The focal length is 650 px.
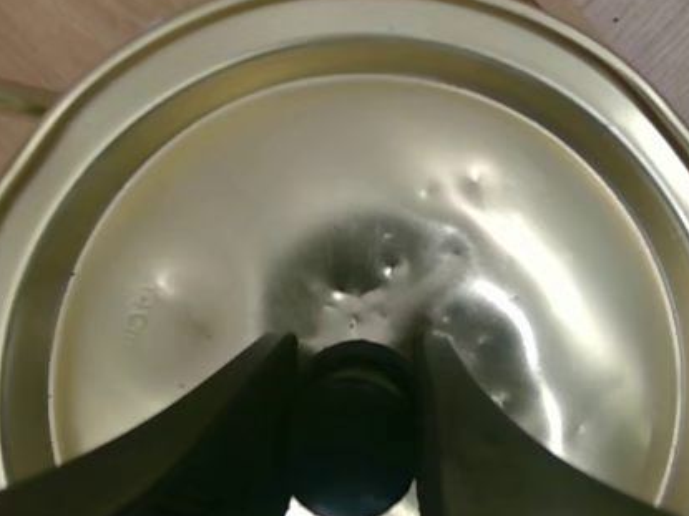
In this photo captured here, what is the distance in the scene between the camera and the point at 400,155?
0.139 metres

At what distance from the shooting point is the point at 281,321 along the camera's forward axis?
146 millimetres

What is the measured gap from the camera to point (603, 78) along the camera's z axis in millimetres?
128

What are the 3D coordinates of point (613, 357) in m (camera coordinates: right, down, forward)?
(0.060, 0.022, 0.140)

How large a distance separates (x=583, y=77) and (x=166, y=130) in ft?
0.291

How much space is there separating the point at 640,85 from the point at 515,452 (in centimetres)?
8.6

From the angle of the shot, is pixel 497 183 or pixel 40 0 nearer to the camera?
pixel 497 183

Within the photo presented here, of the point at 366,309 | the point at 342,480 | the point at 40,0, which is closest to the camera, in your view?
the point at 342,480

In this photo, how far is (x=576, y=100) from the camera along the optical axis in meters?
0.129

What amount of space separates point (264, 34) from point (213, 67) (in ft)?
0.042

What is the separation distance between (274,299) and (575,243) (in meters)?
0.067

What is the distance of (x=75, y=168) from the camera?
0.135 meters

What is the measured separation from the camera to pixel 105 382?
150 mm

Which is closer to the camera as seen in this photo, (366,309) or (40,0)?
(366,309)

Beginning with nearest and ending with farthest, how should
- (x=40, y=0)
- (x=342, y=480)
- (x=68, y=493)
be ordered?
(x=68, y=493), (x=342, y=480), (x=40, y=0)

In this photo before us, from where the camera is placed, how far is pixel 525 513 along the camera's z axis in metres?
0.065

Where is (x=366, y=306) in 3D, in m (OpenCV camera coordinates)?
(0.005, 0.010, 0.145)

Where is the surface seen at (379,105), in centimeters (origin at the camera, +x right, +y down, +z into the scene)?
(0.8, -3.3, 13.8)

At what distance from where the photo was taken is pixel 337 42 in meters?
0.133

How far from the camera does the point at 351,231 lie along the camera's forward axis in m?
0.143

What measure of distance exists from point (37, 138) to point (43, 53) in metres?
0.087

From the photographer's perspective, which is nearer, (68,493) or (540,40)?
(68,493)

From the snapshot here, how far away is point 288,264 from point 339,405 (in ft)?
0.115
